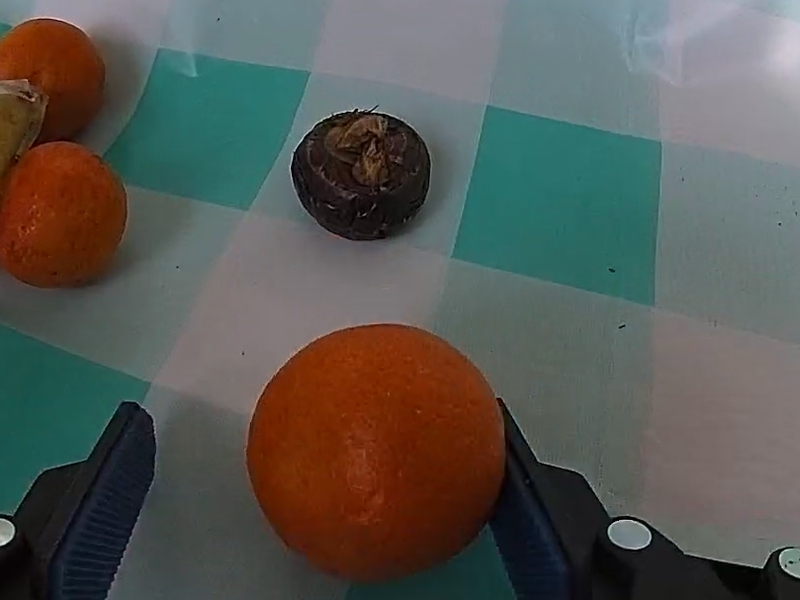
To touch the orange at (x=375, y=439), would the camera have to travel farther than the dark round fruit at (x=358, y=172) is from it? -> no
If you set aside whichever of the orange at (x=375, y=439) and the dark round fruit at (x=358, y=172) is farther from the camera, is the dark round fruit at (x=358, y=172) what remains? -> no
